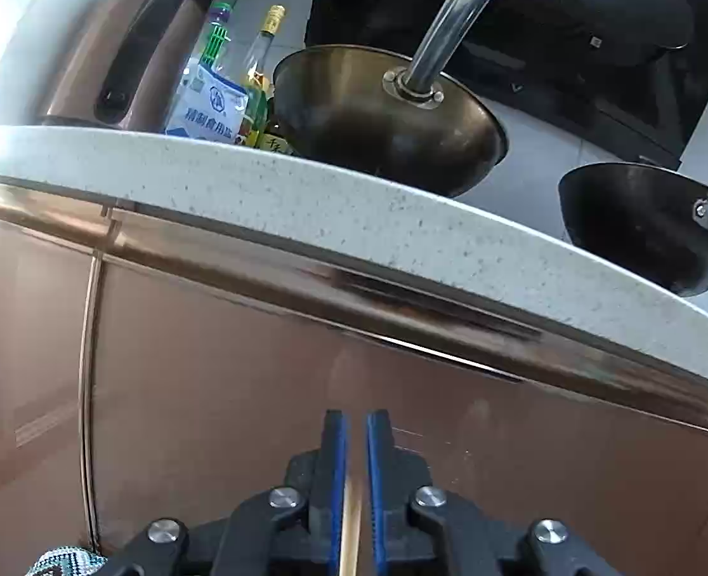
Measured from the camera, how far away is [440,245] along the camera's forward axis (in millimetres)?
199

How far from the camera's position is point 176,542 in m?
0.058

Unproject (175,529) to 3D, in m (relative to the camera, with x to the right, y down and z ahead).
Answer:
(-0.036, 0.047, 0.061)

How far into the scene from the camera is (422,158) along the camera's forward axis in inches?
16.82

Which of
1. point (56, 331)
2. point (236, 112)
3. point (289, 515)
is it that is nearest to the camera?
point (289, 515)

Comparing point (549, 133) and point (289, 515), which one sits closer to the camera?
point (289, 515)

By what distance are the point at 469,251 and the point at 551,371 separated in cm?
8.8

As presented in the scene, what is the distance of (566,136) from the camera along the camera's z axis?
0.742 m

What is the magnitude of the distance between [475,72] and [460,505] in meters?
0.828

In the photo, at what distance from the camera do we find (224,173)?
203mm

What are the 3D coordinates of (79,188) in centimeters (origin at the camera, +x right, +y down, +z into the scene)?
(-18.6, -7.2, 21.2)

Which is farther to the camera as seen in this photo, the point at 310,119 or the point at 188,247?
the point at 310,119

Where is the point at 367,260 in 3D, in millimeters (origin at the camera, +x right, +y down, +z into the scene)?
(7, -14, 204)

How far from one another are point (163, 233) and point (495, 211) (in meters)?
0.696

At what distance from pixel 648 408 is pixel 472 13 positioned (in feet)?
1.056

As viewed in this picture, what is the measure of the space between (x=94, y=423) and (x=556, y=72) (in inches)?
36.04

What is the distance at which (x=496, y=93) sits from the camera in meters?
0.709

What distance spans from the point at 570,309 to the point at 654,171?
0.322 metres

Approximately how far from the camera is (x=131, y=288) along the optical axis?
0.716ft

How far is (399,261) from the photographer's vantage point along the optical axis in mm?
202

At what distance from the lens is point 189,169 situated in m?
0.205

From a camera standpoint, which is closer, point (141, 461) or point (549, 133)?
point (141, 461)

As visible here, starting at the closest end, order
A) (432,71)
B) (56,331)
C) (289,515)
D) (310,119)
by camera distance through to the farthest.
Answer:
(289,515) → (56,331) → (432,71) → (310,119)
